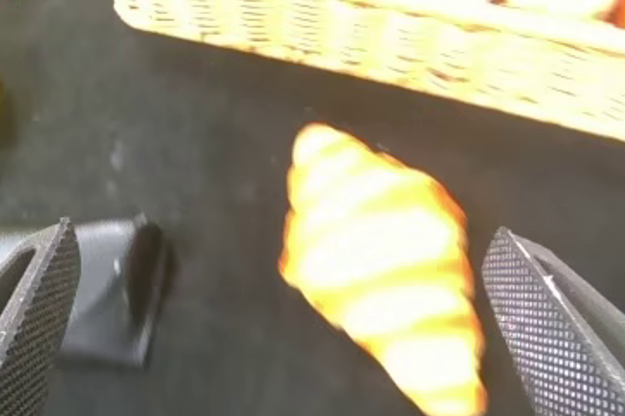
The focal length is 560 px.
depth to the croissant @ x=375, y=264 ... 24.0 cm
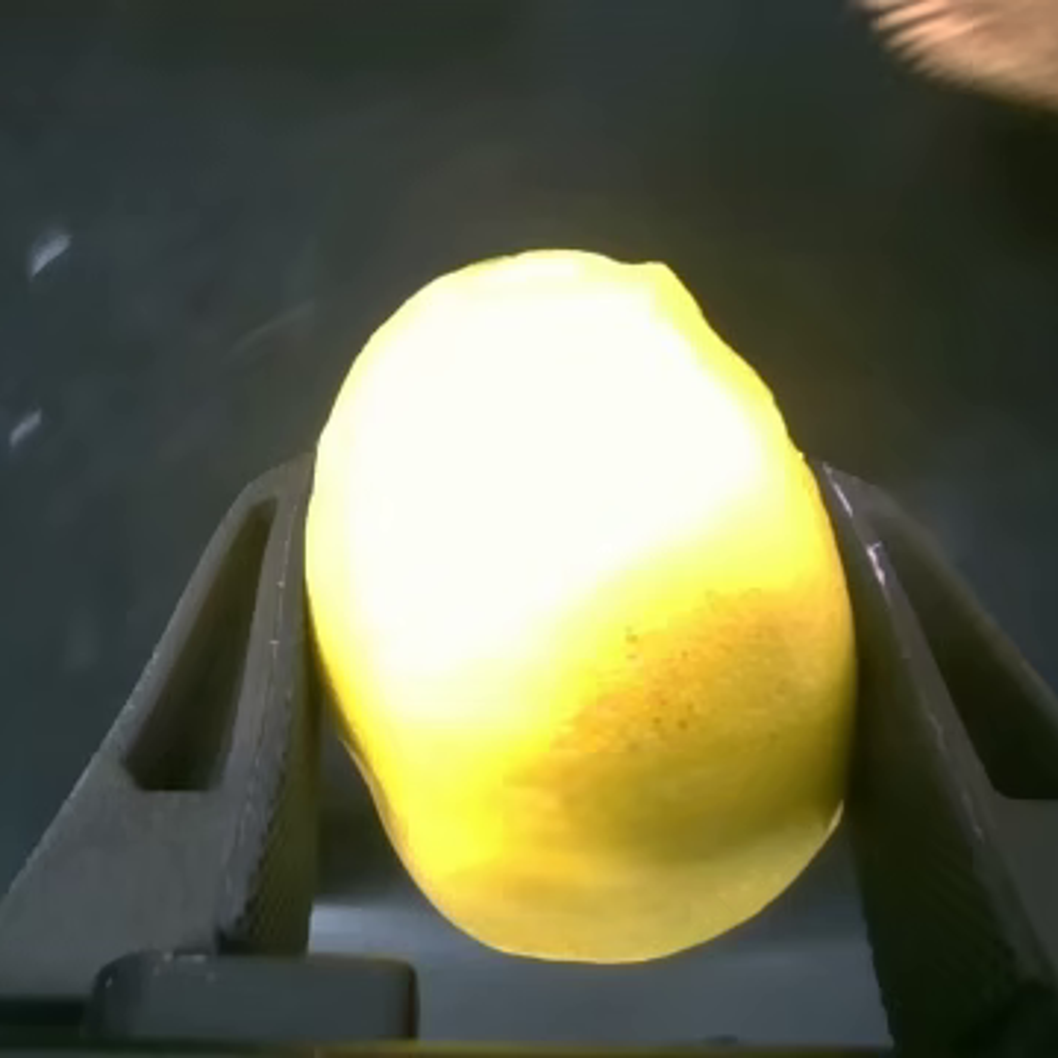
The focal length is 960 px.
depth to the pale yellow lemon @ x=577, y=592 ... 9.5 cm
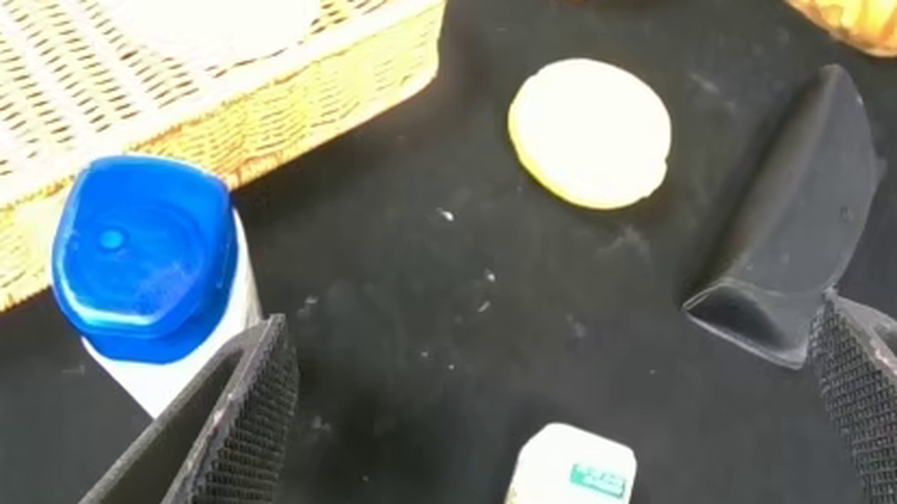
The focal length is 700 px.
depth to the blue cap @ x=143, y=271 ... 14.3 cm
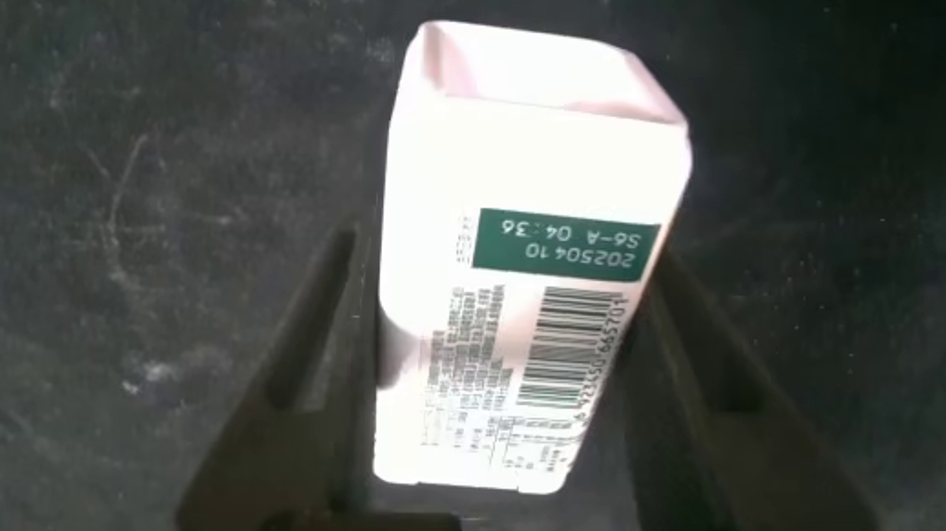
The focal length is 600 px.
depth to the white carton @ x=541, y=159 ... 8.7 cm
